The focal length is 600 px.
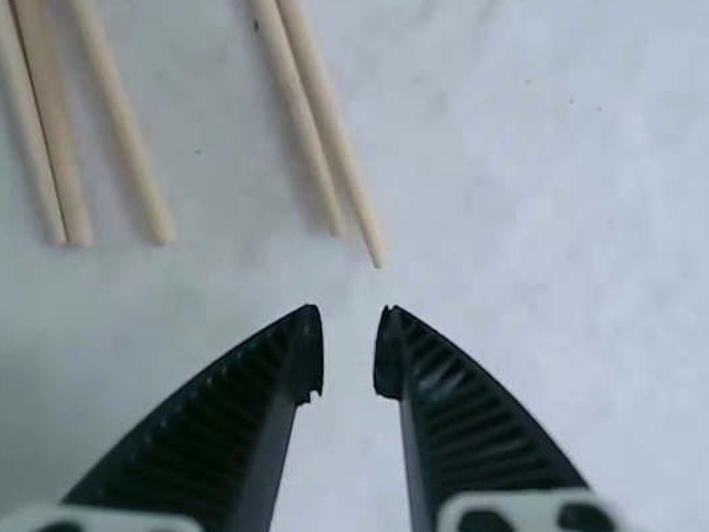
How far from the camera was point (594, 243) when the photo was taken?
17.8 cm

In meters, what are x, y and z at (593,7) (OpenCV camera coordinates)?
(0.069, -0.075, 0.174)

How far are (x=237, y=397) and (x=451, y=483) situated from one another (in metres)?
0.040

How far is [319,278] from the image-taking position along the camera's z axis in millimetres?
164

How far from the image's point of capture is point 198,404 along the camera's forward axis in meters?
0.103

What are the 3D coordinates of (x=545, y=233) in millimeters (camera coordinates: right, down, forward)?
(56, -10, 175)

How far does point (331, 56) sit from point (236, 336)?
0.079 meters

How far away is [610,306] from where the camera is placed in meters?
0.180

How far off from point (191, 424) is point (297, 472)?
75 mm

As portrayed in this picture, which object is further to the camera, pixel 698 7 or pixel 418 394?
pixel 698 7

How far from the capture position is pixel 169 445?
95mm

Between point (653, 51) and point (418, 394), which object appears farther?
point (653, 51)

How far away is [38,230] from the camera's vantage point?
0.491 ft

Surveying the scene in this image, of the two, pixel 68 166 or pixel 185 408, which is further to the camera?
pixel 68 166

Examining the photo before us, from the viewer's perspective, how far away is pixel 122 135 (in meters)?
0.153

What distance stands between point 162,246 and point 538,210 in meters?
0.105

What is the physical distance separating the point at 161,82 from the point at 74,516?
0.111 m

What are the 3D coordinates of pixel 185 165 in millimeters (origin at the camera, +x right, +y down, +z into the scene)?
(-44, -26, 157)

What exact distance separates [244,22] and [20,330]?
0.095 meters

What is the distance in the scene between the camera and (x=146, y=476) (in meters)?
0.089

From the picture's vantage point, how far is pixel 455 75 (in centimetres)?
16.9
